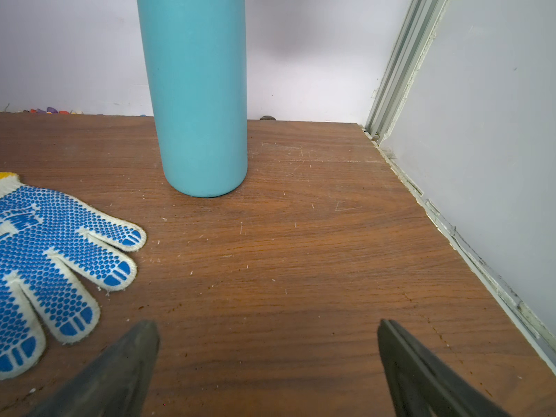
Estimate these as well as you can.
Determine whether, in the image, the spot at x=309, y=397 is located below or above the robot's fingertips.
The spot at x=309, y=397 appears below the robot's fingertips in the image.
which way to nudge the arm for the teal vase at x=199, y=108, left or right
I'm going with left.
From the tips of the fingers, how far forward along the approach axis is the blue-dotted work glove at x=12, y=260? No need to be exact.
That'd be 9 centimeters.
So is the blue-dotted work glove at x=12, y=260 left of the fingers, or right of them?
Confirmed: left.
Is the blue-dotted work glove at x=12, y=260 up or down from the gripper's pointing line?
You'd move down.
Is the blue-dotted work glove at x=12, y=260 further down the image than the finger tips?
No.
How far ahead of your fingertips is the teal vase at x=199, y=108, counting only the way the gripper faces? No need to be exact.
The teal vase at x=199, y=108: 16 centimeters.
